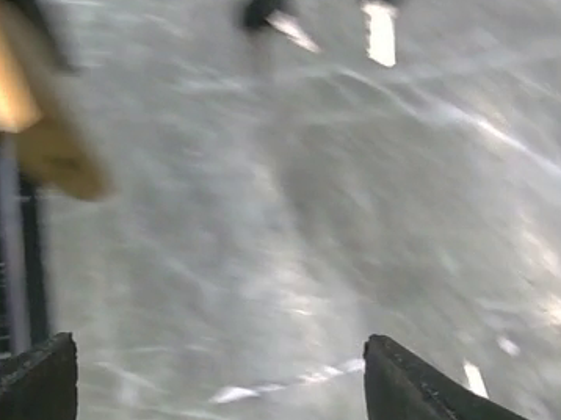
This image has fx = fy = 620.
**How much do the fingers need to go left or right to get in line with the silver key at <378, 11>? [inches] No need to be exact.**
Right: 3 in.

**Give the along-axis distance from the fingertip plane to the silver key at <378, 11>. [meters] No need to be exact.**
0.25 m.

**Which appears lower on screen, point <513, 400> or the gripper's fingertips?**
Point <513, 400>.

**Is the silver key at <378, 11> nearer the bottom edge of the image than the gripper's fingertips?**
No.

